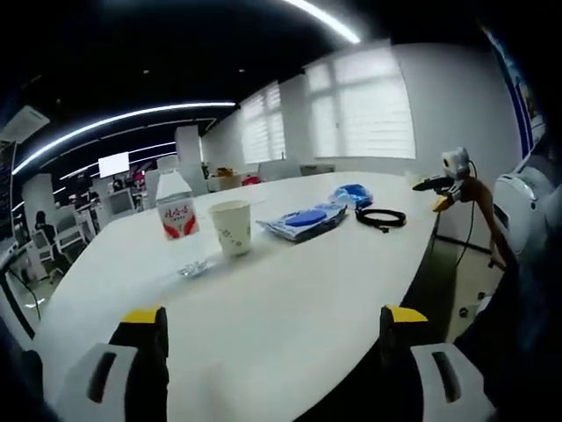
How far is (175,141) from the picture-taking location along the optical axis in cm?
493.2

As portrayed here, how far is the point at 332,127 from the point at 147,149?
5391 millimetres

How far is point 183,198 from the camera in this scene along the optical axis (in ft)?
0.734

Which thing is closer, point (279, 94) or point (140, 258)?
point (140, 258)

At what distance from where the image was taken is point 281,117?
127.83 inches

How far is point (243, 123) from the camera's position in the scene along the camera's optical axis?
14.016ft

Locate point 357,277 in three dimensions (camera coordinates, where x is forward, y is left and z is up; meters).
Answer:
(0.216, -0.103, -0.069)

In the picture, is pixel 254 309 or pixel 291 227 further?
pixel 291 227

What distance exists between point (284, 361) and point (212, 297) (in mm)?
122

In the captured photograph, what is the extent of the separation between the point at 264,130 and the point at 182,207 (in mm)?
4040

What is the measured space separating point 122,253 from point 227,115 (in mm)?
5641

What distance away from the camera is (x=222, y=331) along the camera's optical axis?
155 mm

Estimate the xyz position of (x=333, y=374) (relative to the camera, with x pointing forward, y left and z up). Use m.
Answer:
(0.102, -0.042, -0.115)

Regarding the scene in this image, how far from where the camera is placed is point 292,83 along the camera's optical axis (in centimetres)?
273.9

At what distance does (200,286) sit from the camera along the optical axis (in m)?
0.229

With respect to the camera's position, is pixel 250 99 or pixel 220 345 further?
pixel 250 99

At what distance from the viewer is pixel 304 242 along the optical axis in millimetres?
334
